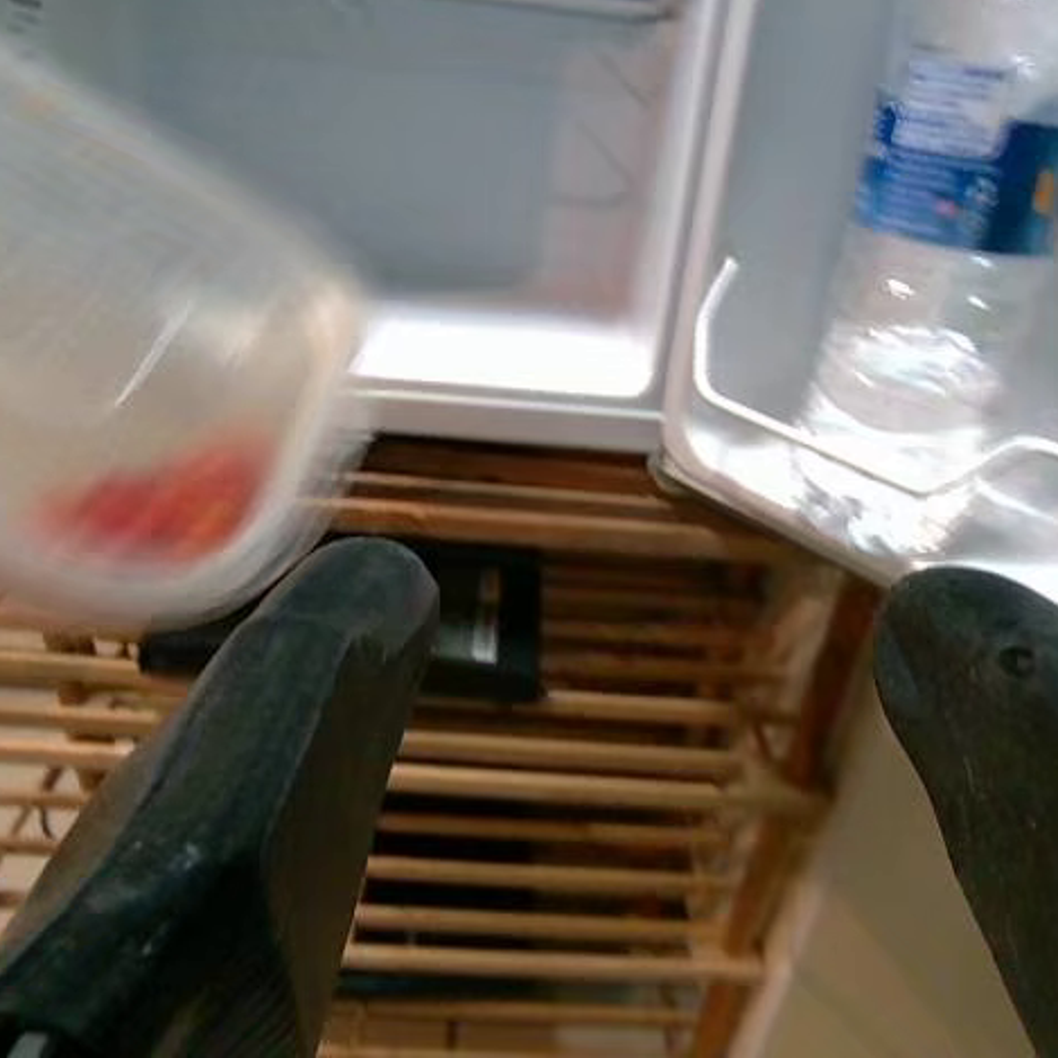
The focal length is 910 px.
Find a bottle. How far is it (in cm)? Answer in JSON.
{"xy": [993, 98], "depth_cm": 23.9}
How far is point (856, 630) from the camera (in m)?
0.53
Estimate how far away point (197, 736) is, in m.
0.06
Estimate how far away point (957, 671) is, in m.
0.08
